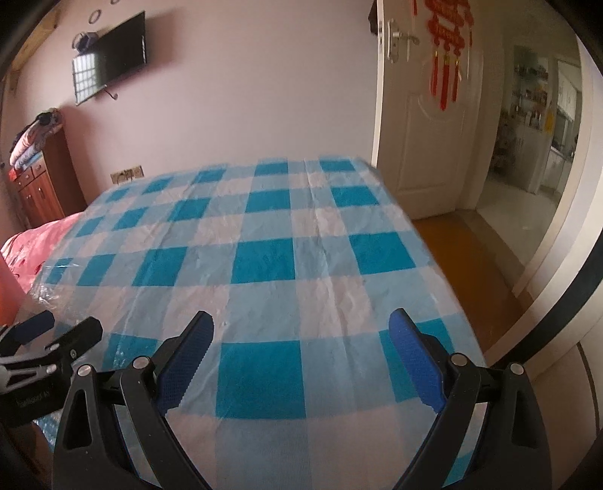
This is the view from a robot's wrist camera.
What distance is the white door near (426, 124) from the camera at? Answer: The depth is 917mm.
Checking: how far is the surface at (221, 404) from my camera right now? Answer: I'd say 117mm.
What's the straight distance from the surface at (197, 196) over to the yellow floor near (475, 259)? Answer: I get 1398mm.
Who's farther from the camera here, the cloth near (263, 259) or the yellow floor near (475, 259)? Answer: The yellow floor is farther.
Which of the surface at (278, 359) or the surface at (183, 141) is the shorter distance from the camera? Answer: The closer one is the surface at (278, 359).
Find which of the surface at (228, 410) and the surface at (351, 146) lies farther from the camera. Answer: I'd go with the surface at (351, 146).
